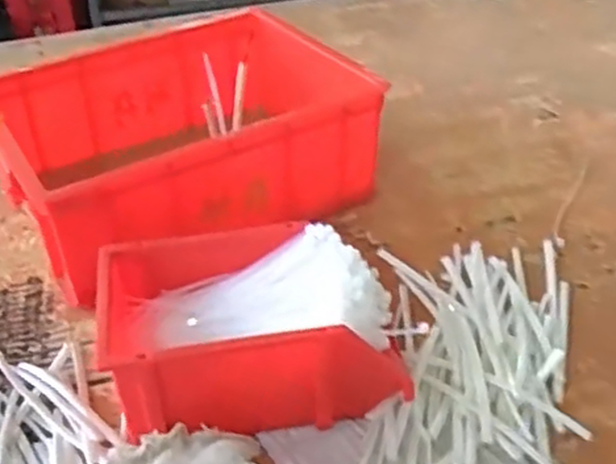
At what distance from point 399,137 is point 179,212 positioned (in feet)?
1.235

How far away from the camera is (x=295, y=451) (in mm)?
614

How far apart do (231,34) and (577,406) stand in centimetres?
60.8

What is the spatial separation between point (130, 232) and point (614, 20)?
1039 mm

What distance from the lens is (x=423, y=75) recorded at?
1.198m

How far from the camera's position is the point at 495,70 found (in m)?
1.220

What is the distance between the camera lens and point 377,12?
4.721 feet

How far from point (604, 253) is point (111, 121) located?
0.625m

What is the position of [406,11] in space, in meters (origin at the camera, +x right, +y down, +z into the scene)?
(0.184, -0.417, 1.451)

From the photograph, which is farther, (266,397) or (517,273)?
(517,273)

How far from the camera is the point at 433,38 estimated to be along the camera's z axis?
52.40 inches

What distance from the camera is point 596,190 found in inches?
36.24

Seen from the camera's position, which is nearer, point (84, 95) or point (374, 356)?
point (374, 356)

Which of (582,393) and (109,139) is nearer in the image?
(582,393)

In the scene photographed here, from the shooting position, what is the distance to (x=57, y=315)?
74.6cm

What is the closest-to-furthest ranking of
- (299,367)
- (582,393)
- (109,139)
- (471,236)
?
(299,367) < (582,393) < (471,236) < (109,139)

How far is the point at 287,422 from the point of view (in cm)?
61.9

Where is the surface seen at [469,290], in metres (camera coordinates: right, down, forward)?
(0.159, 0.059, 0.751)

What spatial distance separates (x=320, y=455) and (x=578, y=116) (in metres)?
0.698

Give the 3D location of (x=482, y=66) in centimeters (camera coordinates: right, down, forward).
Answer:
(27.8, -26.4, 123.3)

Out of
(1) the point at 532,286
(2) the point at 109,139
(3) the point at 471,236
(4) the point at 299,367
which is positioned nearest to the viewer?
(4) the point at 299,367

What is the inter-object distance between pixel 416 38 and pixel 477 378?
828 millimetres

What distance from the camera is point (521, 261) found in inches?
31.94
